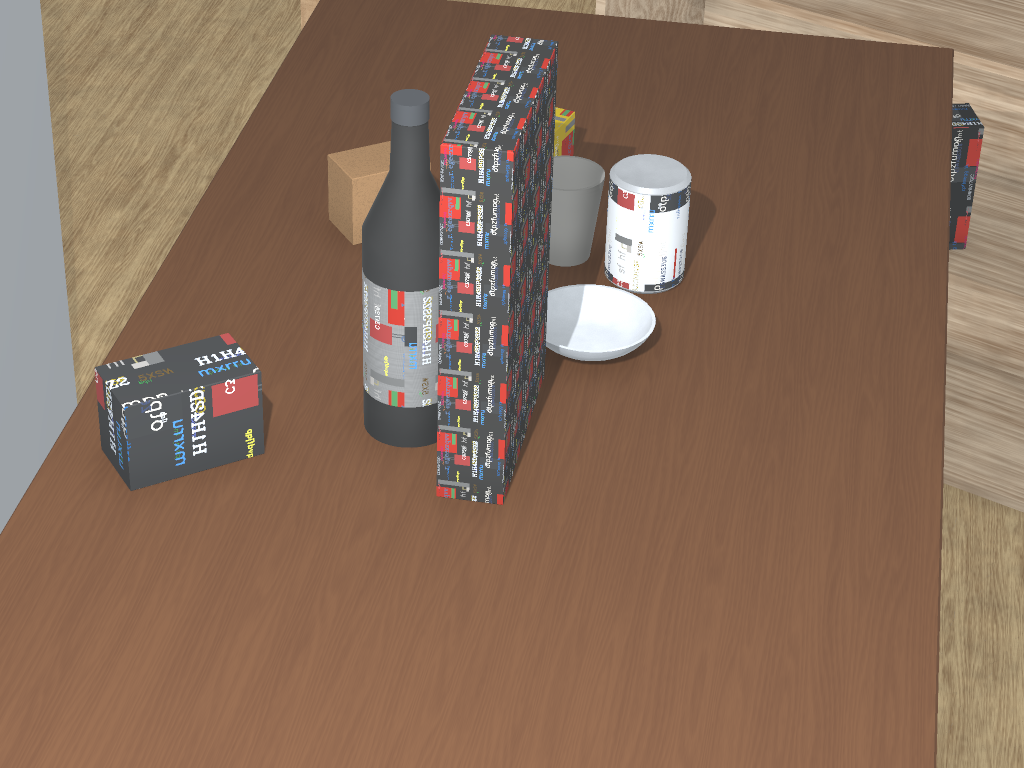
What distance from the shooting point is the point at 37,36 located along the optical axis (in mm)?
2761

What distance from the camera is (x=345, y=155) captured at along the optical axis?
2171 millimetres

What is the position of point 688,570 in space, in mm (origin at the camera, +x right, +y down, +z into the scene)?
(136, 144, 1767)

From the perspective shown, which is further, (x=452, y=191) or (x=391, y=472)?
(x=391, y=472)

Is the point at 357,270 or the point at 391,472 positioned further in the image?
the point at 357,270

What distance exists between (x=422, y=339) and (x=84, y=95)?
8.398ft

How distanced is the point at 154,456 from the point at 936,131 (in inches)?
38.75

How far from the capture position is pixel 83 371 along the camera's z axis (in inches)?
136.49

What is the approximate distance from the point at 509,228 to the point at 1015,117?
1786 mm

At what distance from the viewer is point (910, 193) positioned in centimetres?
228.8

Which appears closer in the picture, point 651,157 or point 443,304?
point 443,304

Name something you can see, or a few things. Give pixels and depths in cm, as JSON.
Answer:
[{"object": "cup", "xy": [574, 209], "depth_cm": 210.7}, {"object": "box", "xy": [494, 265], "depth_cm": 171.2}]

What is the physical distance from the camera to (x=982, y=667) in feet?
9.662

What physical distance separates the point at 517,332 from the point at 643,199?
0.312 metres

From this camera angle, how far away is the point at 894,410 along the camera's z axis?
6.432ft

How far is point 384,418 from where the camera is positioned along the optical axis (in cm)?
188.5

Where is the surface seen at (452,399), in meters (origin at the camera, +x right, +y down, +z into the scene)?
(-0.046, 0.012, 1.784)

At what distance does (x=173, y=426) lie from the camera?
1.821 metres
